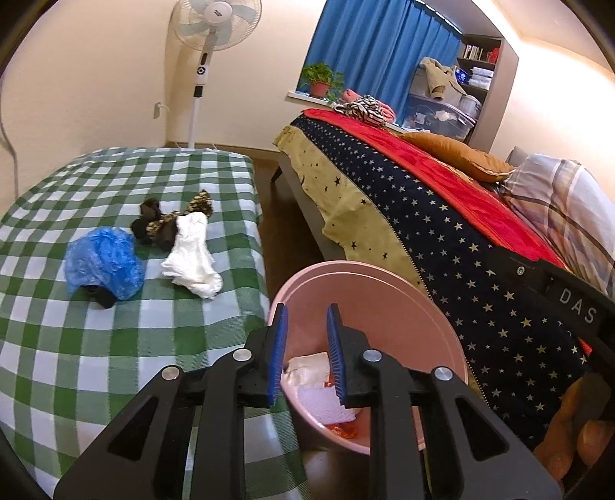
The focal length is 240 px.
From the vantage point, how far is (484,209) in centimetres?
29.2

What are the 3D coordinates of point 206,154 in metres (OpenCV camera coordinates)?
(-0.220, -0.212, 0.455)

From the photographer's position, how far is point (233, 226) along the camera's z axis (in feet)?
0.939

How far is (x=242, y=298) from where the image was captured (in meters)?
0.205

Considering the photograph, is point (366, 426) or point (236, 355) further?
point (366, 426)

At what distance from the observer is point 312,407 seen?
1.018 ft

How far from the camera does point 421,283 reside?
0.331 metres

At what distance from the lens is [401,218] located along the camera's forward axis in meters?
0.374

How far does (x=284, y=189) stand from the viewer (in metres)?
1.276

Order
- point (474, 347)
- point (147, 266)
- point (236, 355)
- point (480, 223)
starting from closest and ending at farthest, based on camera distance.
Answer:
1. point (236, 355)
2. point (147, 266)
3. point (474, 347)
4. point (480, 223)

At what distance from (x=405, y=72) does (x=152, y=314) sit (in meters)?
2.762

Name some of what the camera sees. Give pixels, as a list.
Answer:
- green checked table (115, 365)
- blue plastic cover (102, 262)

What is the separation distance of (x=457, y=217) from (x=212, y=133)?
149.6 cm

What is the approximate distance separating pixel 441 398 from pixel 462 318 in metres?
0.274

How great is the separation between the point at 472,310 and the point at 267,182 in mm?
1226

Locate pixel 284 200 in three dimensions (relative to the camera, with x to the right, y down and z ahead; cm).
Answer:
(-12.0, -26.6, 120.3)

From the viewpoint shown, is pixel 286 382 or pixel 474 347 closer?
pixel 286 382

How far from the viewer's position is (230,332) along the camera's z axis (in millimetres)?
176
